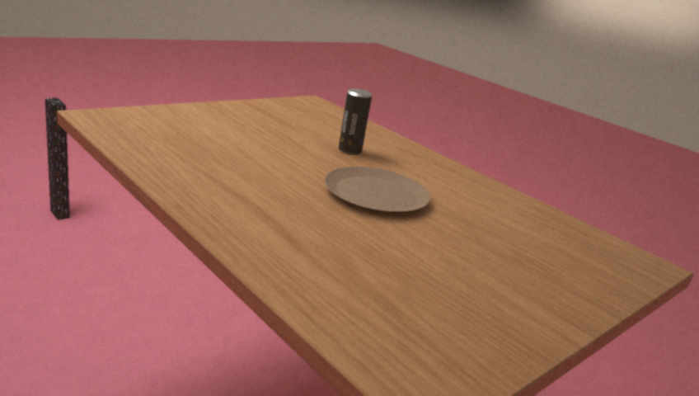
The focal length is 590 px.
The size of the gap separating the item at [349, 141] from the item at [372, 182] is 3.8 inches.
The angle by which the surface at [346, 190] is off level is 0°.
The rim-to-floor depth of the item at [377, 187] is 0.4 inches.
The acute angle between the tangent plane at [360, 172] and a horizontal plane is 24°.
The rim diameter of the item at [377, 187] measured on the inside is 7.6 inches.
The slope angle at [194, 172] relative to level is 0°.
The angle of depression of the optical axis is 24°.
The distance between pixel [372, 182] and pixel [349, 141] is 6.1 inches.
